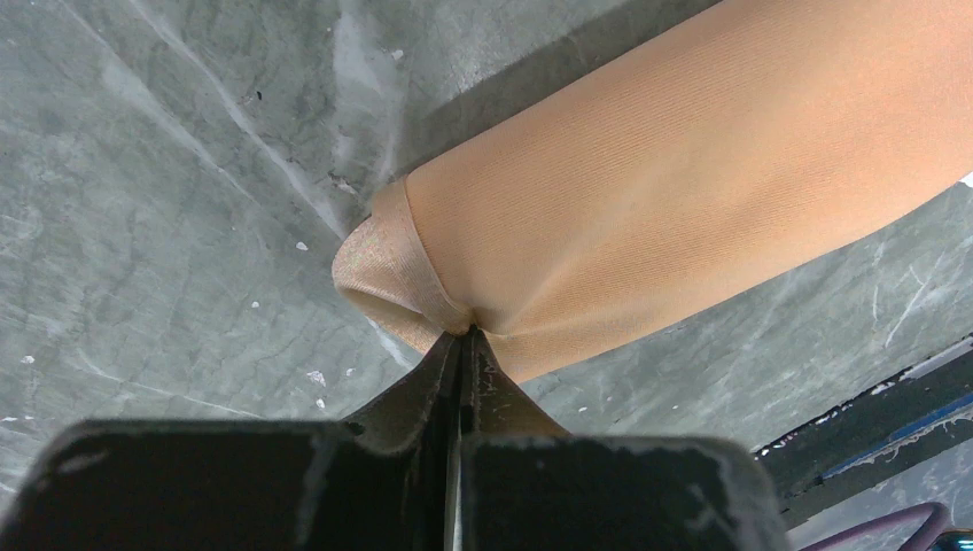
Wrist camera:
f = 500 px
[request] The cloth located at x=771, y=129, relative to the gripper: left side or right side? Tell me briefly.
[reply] The answer is right.
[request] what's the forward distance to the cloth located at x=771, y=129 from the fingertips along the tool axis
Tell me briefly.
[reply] Approx. 1.1 cm.
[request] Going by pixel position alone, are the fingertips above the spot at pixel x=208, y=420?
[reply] Yes.
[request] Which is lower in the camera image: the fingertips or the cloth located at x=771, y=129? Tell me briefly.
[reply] The fingertips are lower in the camera image.
